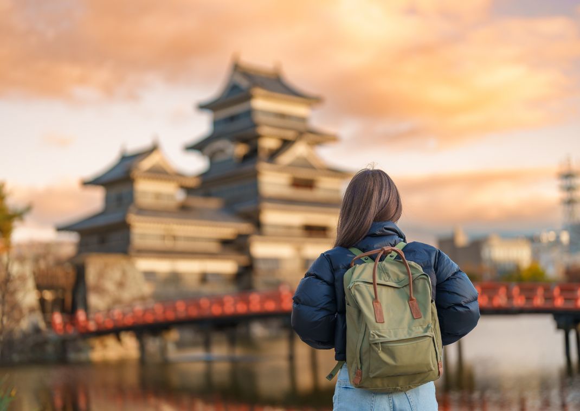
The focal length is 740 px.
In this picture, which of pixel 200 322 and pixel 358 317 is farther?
pixel 200 322

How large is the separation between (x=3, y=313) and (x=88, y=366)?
15.7 metres

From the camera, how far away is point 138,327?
26719 mm

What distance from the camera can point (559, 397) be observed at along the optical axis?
15492 millimetres

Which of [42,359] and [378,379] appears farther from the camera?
[42,359]

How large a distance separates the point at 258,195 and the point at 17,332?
16032 millimetres

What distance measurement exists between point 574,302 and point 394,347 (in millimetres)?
19905

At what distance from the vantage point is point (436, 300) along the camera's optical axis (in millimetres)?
3582

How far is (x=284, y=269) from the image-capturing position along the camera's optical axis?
132 ft

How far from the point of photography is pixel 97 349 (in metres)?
28.4

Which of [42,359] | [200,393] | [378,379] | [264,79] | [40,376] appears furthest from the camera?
[264,79]

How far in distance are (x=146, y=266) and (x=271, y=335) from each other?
7.91 metres

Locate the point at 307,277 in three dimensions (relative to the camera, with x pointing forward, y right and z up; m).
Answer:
(3.46, 0.08, -0.34)

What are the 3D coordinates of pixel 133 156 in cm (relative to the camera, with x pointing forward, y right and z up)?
(3841, -810, 254)

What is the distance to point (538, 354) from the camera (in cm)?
2447

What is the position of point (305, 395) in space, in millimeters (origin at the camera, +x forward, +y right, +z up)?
(17219, 371, -4398)

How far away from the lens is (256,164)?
40.0 m

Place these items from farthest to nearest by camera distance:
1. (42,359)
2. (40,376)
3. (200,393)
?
(42,359) > (40,376) > (200,393)

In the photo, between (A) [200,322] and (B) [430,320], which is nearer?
(B) [430,320]

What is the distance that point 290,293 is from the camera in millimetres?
24062

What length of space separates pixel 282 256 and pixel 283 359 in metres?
14.4

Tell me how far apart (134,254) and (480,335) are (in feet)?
55.4

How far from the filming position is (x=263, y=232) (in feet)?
130
